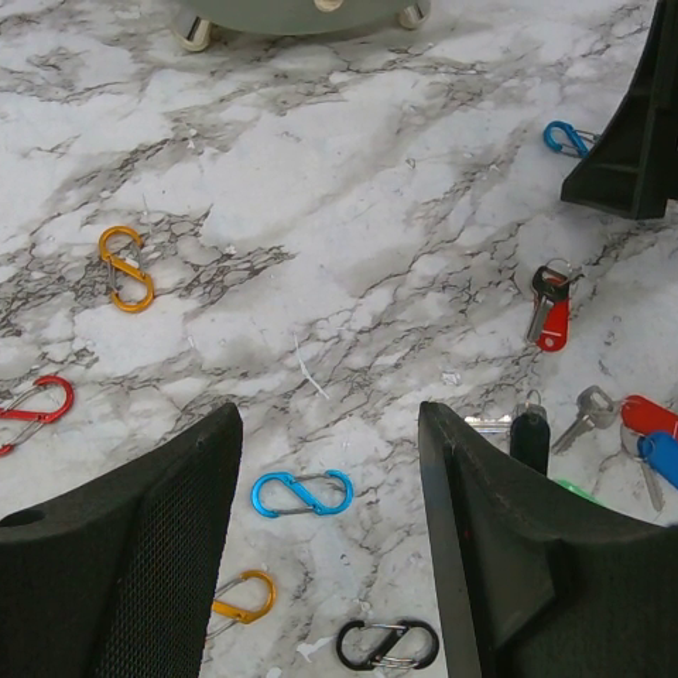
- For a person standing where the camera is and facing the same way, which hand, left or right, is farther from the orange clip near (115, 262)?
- Right.
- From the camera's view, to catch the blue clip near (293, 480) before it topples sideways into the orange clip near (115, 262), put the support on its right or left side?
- Left.
